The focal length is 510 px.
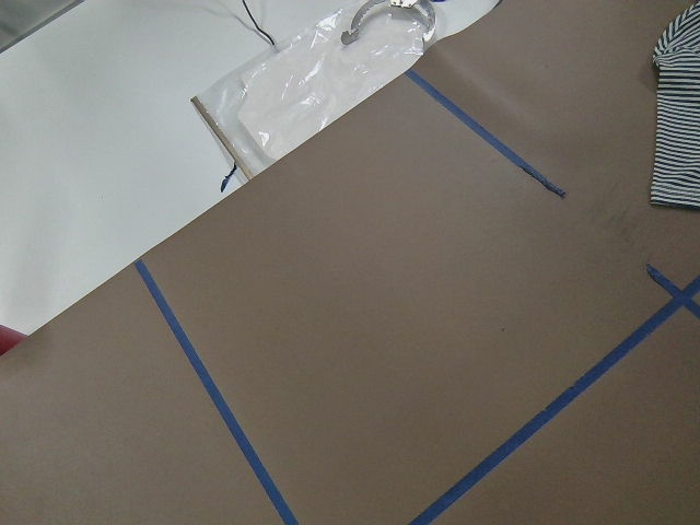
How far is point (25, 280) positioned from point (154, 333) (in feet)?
1.060

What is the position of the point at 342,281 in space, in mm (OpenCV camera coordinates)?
(-8, 17, 532)

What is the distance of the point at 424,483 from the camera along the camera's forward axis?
0.438m

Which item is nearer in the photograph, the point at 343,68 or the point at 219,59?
the point at 343,68

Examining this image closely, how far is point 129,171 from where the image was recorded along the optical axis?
0.786 m

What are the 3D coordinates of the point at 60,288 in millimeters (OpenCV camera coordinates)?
(-408, 32, 715)

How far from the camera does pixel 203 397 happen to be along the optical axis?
1.653 ft

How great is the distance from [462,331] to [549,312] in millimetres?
84

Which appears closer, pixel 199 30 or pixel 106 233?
pixel 106 233

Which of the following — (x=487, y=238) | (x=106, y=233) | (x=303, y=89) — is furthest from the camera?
(x=303, y=89)

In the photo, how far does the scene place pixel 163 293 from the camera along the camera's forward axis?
562mm

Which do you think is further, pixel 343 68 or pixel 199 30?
pixel 199 30

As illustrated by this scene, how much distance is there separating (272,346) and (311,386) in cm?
5.9

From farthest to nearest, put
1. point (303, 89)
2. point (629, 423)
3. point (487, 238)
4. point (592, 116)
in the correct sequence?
point (303, 89) → point (592, 116) → point (487, 238) → point (629, 423)

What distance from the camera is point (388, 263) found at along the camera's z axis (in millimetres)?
532

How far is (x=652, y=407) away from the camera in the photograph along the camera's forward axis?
0.433 meters

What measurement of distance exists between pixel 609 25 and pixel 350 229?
0.409 meters

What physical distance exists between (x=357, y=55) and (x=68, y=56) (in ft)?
1.782

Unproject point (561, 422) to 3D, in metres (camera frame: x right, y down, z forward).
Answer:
(0.183, 0.136, 0.440)

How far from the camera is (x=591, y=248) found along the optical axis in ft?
1.646

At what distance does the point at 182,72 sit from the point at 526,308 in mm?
691

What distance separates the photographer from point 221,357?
0.519 meters

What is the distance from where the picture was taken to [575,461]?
0.426m
